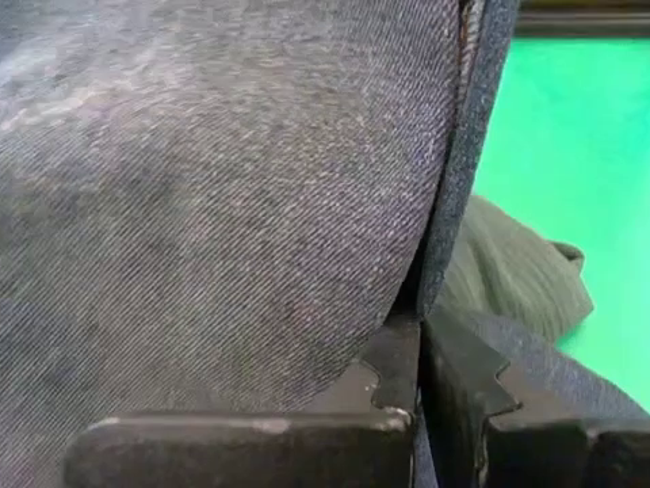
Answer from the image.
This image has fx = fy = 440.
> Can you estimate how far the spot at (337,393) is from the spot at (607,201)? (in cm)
Around 32.7 centimetres
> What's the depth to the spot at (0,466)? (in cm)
Around 11.6 centimetres
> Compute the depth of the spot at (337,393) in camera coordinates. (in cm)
Around 6.3 centimetres
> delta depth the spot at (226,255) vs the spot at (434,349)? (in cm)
Around 2.2 centimetres
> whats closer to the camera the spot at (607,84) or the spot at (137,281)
The spot at (137,281)
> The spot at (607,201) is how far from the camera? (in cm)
Around 30.9 centimetres
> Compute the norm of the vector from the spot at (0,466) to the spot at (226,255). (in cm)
Around 8.1 centimetres
